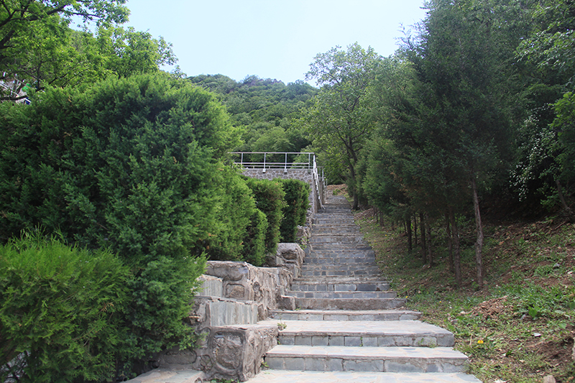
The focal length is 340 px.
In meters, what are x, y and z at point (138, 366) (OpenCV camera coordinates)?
(-1.29, 1.51, 2.97)

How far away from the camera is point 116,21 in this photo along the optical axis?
8.84 metres

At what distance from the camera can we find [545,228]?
22.6ft

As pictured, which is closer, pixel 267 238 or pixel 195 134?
pixel 195 134

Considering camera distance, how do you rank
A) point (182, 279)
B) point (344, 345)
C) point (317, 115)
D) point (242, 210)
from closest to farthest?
point (182, 279), point (344, 345), point (242, 210), point (317, 115)

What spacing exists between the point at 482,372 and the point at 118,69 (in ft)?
39.1

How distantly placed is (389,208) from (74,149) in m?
7.38

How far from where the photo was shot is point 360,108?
57.1 feet

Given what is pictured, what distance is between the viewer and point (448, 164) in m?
6.12

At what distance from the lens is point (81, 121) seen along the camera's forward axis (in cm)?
332

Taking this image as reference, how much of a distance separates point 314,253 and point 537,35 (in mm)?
7483

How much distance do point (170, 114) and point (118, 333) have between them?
1897 millimetres

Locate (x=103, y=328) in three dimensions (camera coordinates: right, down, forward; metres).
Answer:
(-1.35, 1.01, 2.52)

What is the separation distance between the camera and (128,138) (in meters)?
3.17

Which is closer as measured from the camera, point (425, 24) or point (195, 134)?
point (195, 134)

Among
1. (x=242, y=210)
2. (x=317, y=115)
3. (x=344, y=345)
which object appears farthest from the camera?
(x=317, y=115)

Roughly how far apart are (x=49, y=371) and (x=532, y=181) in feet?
30.5

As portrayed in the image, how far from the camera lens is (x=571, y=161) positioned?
5734 mm

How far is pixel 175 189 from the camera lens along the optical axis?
302 cm

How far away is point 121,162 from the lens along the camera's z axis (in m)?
3.06

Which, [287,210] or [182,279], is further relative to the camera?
[287,210]

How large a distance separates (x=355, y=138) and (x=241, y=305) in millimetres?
15934

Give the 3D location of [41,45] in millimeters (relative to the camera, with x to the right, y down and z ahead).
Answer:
(-6045, -3583, 8414)
